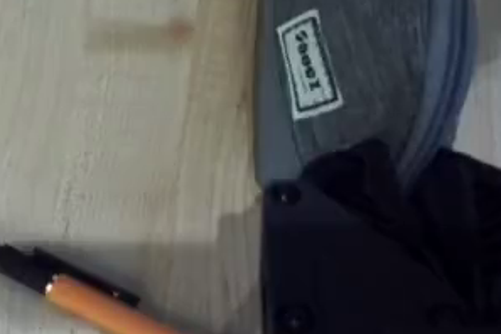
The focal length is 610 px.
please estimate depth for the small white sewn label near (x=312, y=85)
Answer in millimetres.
Close to 217 millimetres.
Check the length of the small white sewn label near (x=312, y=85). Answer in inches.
I'd say 1.4 inches.
